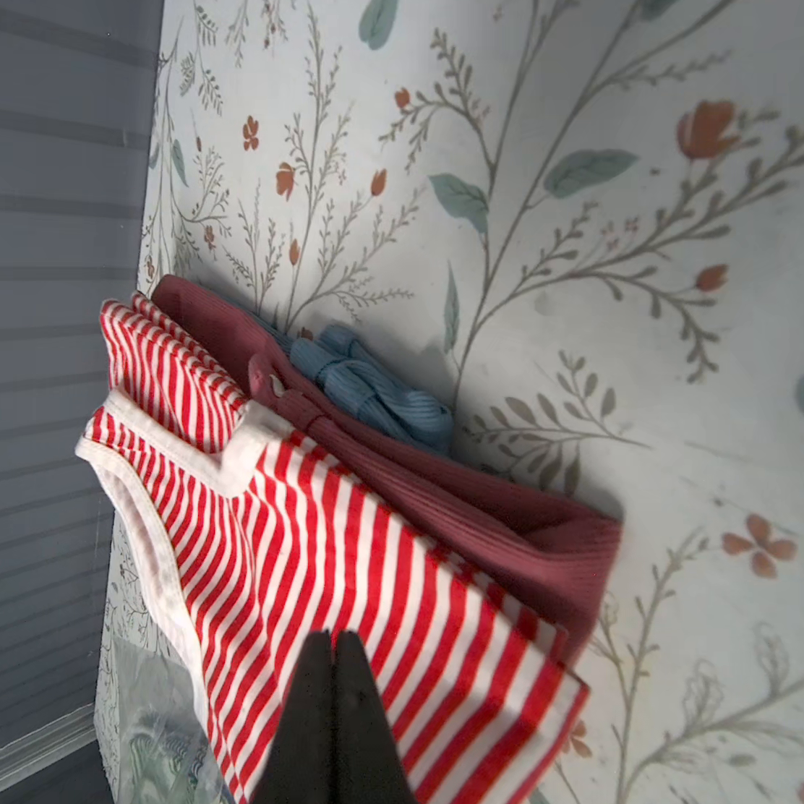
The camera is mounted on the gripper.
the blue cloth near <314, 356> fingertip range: 12 cm
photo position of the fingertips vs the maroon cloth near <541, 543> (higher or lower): lower
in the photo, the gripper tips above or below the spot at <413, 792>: above
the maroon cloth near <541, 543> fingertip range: 7 cm
